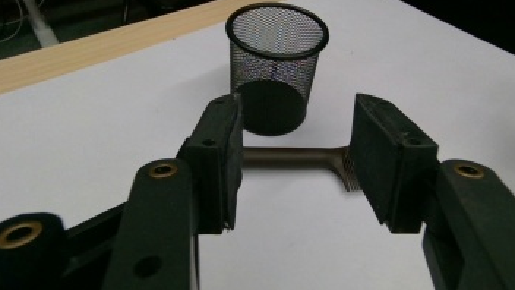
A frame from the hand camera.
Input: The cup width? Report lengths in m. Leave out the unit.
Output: 0.076
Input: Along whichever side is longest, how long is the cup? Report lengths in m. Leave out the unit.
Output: 0.127
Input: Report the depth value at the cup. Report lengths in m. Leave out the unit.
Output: 0.326
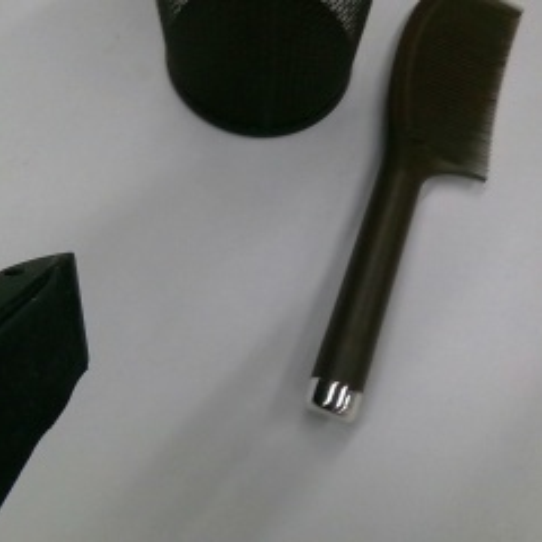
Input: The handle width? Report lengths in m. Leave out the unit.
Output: 0.017
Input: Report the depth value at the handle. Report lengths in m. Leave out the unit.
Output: 0.164
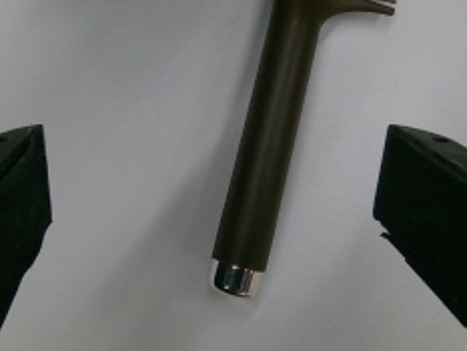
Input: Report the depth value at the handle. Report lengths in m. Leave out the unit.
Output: 0.145
